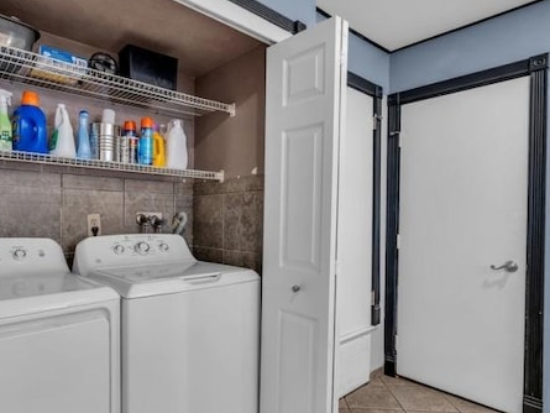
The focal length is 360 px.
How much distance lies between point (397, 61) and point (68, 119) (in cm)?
252

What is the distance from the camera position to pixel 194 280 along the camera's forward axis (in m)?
1.44

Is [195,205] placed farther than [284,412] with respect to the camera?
Yes

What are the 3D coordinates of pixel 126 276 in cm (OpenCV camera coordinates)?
(-61, 28, 140)

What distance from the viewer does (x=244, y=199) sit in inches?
76.1

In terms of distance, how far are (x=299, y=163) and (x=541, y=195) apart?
1658 millimetres

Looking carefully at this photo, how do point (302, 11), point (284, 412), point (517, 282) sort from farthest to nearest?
point (517, 282), point (302, 11), point (284, 412)

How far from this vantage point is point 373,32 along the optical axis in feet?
9.00

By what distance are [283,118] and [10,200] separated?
4.29 feet

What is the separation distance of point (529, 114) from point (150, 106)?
2.31 meters

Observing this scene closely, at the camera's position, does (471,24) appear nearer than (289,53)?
No

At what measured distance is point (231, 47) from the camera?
1.90 meters

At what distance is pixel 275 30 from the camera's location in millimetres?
1717

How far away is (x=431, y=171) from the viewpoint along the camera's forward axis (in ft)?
9.20

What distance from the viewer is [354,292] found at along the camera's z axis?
8.93 feet

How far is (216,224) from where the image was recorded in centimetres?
208

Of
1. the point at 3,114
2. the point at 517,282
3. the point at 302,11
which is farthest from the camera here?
the point at 517,282

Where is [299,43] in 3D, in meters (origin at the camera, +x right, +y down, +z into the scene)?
(0.10, -0.71, 1.62)

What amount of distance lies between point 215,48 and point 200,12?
0.41m

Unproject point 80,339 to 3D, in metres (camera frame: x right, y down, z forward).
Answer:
(-0.63, 0.43, 1.10)

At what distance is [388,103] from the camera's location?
305 cm

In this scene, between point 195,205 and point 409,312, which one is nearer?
point 195,205

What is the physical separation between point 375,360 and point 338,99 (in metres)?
2.25
